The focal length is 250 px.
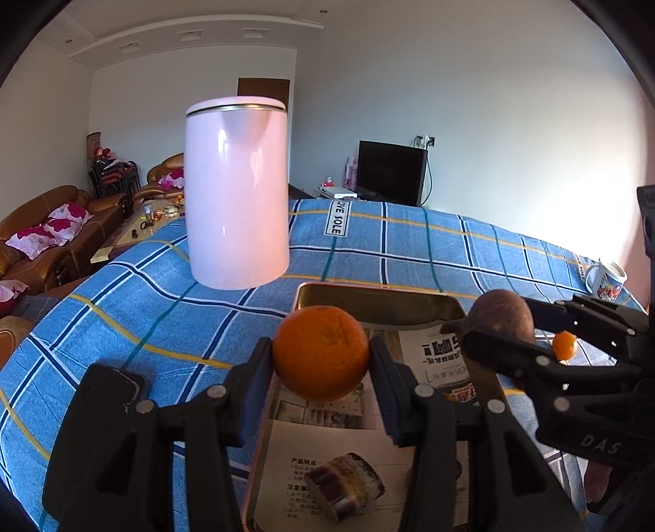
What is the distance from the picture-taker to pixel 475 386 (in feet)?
0.513

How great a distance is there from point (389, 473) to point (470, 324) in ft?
0.344

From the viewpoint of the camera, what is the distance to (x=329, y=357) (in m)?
0.097

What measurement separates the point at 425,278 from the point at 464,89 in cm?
161.8

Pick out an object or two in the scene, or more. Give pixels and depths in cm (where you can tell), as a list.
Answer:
- tall pink kettle (236,192): 23.5 cm
- mug (608,278)
- metal tray (371,296): 22.4 cm
- black phone (109,389)

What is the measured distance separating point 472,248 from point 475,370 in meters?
0.291

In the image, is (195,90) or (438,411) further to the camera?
(195,90)

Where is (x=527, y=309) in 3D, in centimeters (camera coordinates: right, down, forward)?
(11.4, 1.6, 10.3)

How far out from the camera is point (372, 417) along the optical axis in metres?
0.156

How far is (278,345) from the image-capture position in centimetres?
10.4

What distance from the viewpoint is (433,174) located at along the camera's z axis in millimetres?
1533

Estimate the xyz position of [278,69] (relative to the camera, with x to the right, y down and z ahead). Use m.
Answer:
(-0.702, -3.525, 3.049)

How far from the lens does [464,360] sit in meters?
0.185

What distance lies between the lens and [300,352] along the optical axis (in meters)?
0.098

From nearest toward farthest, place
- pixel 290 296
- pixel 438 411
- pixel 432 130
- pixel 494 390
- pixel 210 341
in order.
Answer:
pixel 438 411
pixel 494 390
pixel 210 341
pixel 290 296
pixel 432 130

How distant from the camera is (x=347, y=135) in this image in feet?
7.842

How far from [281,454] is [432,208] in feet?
5.959

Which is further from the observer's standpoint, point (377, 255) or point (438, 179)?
point (438, 179)
